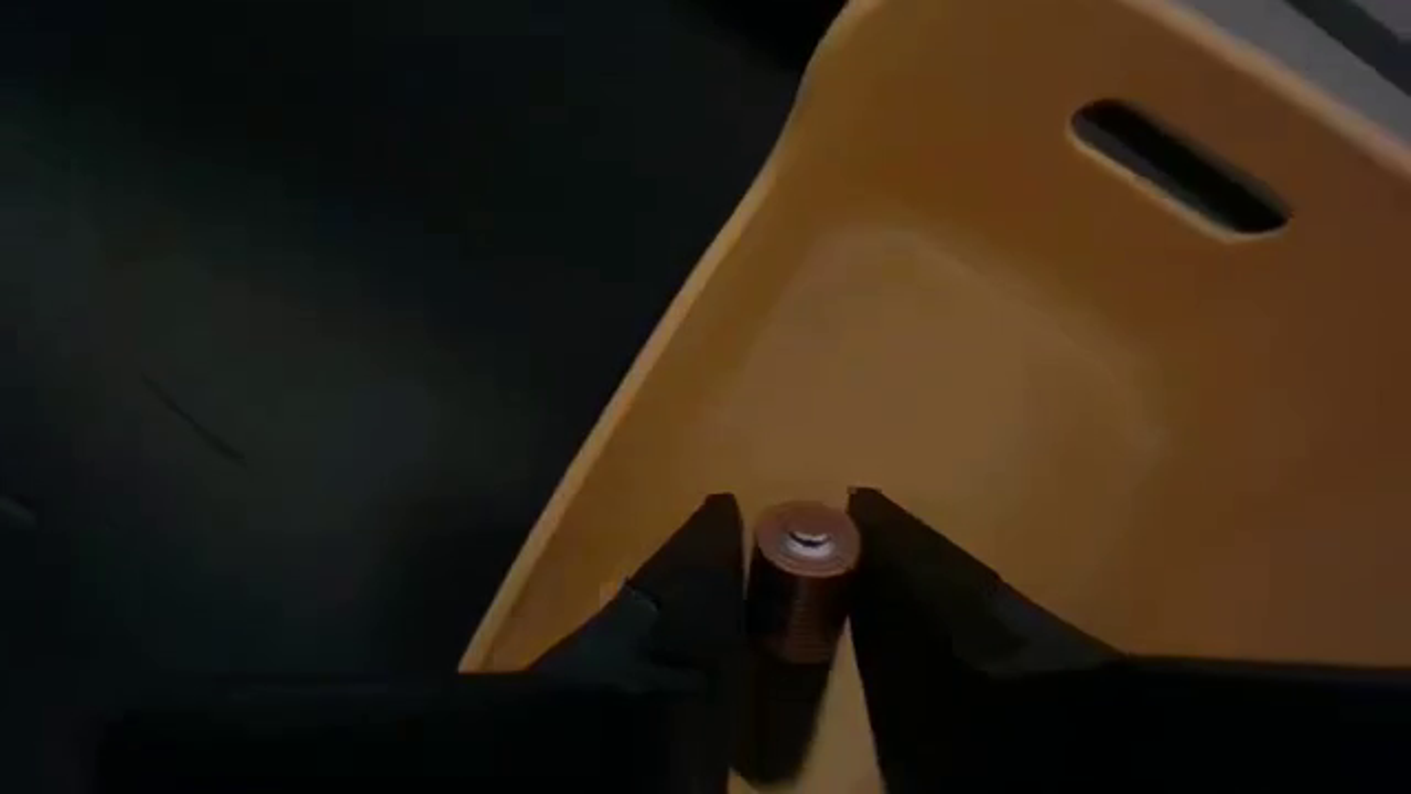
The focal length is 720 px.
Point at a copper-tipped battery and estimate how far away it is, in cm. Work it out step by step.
Location: (805, 532)
Endpoints: (792, 663), (812, 503)
Size in the image = √((812 − 792)² + (663 − 503)²) = 161 px
Physical size ≈ 2.2 cm
Distance = focal length × physical size ÷ size in the image = 720 × 2.2 ÷ 161 = 9.8 cm
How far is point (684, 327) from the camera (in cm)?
10.3
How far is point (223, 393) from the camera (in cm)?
13.3
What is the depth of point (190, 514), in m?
0.131
